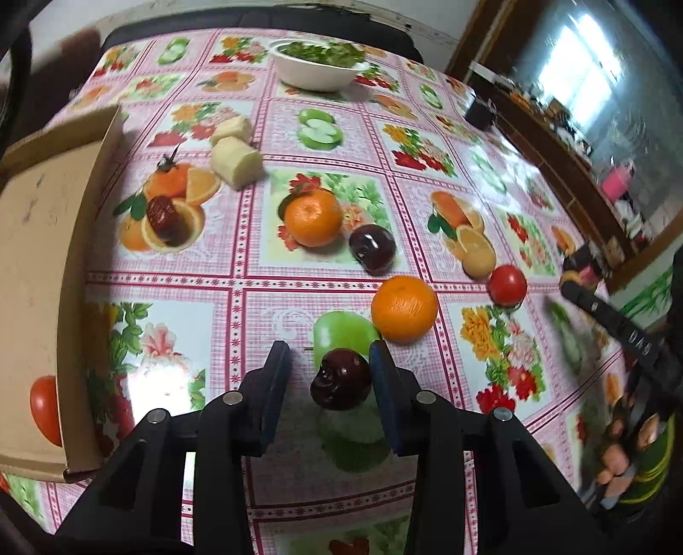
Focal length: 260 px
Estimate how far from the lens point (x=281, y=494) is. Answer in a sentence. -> The distance from the camera to point (x=281, y=494) is 9.1 centimeters.
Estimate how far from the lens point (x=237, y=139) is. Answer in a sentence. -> The distance from the camera to point (x=237, y=139) is 16.8 centimeters.
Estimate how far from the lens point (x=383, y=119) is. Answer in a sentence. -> The distance from the camera to point (x=383, y=119) is 28.9 centimeters.
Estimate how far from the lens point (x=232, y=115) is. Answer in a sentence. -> The distance from the camera to point (x=232, y=115) is 22.3 centimeters.
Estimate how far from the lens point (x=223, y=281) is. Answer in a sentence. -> The distance from the camera to point (x=223, y=281) is 14.0 centimeters.
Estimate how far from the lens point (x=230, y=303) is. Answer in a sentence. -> The distance from the camera to point (x=230, y=303) is 13.4 centimeters.
